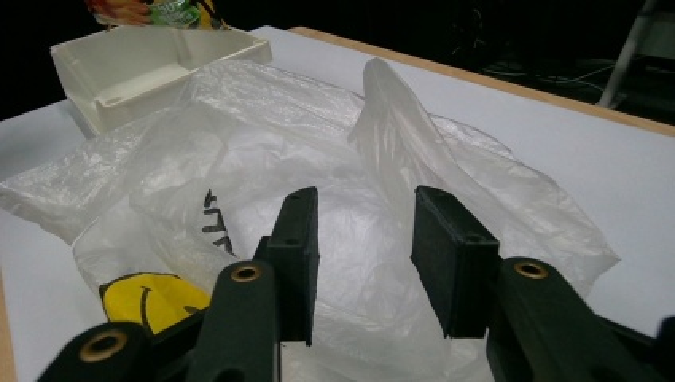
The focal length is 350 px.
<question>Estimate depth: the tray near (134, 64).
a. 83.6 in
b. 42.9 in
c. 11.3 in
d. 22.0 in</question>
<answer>d</answer>
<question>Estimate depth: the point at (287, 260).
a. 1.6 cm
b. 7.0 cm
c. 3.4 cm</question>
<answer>b</answer>
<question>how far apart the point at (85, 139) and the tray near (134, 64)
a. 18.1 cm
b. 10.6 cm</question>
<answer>a</answer>
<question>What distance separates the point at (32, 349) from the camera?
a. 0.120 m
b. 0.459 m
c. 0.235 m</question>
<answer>c</answer>
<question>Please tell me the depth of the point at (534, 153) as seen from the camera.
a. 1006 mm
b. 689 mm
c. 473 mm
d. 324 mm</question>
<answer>d</answer>
